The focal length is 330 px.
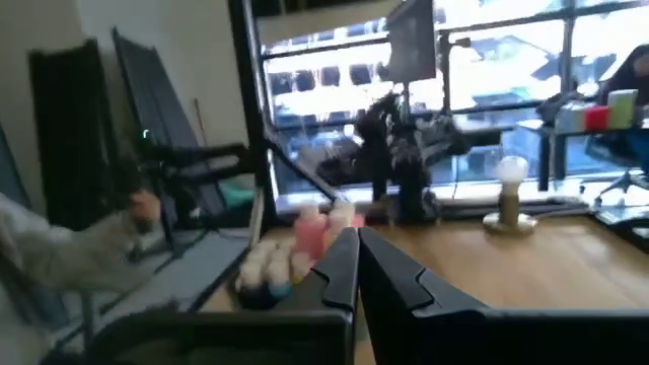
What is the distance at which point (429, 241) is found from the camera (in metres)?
0.685

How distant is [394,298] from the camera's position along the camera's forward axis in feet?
0.215

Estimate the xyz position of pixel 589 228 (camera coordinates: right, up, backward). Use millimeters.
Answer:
(528, -93, -662)

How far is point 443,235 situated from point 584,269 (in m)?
0.247

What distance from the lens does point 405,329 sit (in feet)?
0.199

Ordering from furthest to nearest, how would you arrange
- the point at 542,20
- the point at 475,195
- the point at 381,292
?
the point at 542,20 → the point at 475,195 → the point at 381,292

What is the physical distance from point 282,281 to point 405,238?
36.5cm

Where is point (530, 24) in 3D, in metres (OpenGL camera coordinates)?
(1.640, 1.297, -2.660)

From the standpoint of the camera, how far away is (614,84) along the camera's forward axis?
2346 mm

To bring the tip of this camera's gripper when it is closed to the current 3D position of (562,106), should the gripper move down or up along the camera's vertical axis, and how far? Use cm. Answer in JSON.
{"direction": "up", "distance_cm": 51.1}

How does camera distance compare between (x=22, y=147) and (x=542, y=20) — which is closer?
(x=22, y=147)

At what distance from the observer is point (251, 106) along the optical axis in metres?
0.768

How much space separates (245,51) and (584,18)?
298.0 centimetres

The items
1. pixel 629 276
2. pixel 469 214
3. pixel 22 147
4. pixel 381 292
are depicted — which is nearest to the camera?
pixel 381 292

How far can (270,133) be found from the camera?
0.785 m

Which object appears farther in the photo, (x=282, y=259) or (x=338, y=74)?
(x=338, y=74)

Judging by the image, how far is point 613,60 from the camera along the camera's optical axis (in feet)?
8.249

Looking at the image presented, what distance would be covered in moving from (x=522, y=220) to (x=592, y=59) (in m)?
2.730

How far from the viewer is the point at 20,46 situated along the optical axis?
1.579m

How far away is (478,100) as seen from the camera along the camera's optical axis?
2879mm

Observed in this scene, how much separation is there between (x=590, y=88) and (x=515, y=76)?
1.775 ft

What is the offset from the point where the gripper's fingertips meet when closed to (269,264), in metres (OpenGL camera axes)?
(-0.095, -0.093, -0.344)

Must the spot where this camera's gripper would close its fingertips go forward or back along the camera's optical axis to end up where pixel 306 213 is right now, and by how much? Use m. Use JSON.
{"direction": "forward", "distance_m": 0.356}

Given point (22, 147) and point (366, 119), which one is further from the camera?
point (22, 147)

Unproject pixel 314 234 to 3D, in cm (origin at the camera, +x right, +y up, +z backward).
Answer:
(-2.2, -7.2, -45.7)

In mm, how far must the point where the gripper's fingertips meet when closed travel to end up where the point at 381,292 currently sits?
34

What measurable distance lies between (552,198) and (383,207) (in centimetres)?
40.3
